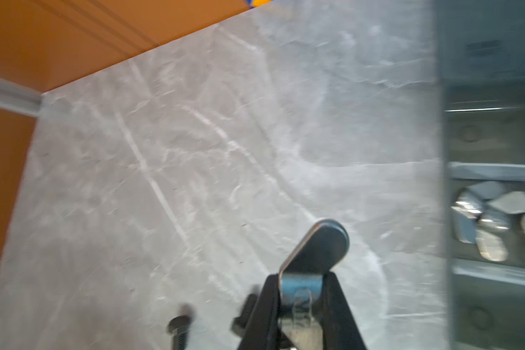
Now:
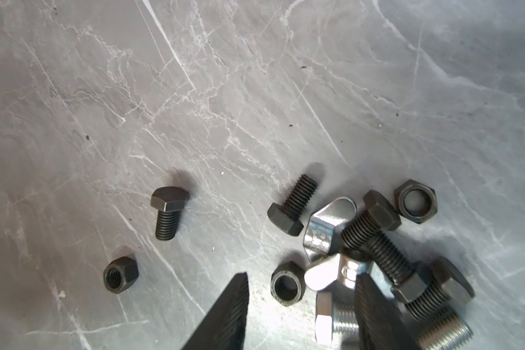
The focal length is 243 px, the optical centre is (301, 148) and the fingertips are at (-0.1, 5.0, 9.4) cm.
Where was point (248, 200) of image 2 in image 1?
[224, 317]
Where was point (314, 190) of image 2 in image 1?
[254, 303]
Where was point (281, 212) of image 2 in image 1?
[236, 322]
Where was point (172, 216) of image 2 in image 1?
[181, 337]
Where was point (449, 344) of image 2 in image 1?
out of view
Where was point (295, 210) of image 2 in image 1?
[245, 319]
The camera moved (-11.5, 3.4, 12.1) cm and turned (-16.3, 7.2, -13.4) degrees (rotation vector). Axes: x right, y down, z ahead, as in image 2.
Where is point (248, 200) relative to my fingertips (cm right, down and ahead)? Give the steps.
In image 1: (224, 317)
Lens distortion: small
With the camera's turn undone = (224, 317) rotated by (16.3, -7.2, 13.4) degrees = (174, 213)
Disparity in x = 174 - 248 = -74 px
Pixels from centre = 174 - 301 = -127 px
Depth = (focal length * move right - pixels from centre * move ahead) / disparity = (243 * (-11.5) - (-127) * 12.1) / (-74) = (-2794.5 - (-1536.7)) / (-74) = -1257.8 / (-74) = 17.0 cm
Right of the camera: about -3.7 cm
Down from the camera: about 3.4 cm
From the fingertips = (right, down, depth) - fingertips = (-3.7, 3.4, 17.0) - (-0.1, 5.0, 9.4) = (-3.6, -1.6, 7.6) cm
Between the fingers? no
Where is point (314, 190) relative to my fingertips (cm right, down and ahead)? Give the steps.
In image 1: (254, 303)
Lens distortion: small
With the camera's turn undone = (254, 303) rotated by (16.3, -7.2, 13.4) degrees = (204, 207)
Disparity in x = 204 - 314 = -110 px
Pixels from centre = 204 - 301 = -97 px
Depth = (focal length * move right - pixels from centre * move ahead) / disparity = (243 * (-11.5) - (-97) * 12.1) / (-110) = (-2794.5 - (-1173.7)) / (-110) = -1620.8 / (-110) = 14.7 cm
Right of the camera = (x - centre x) * depth / focal length = (314 - 301) * 14.7 / 243 = 0.8 cm
Down from the camera = (y - centre y) * depth / focal length = (190 - 148) * 14.7 / 243 = 2.5 cm
From the fingertips = (right, down, depth) - fingertips = (0.8, 2.5, 14.7) - (-0.1, 5.0, 9.4) = (0.9, -2.5, 5.3) cm
Between the fingers? no
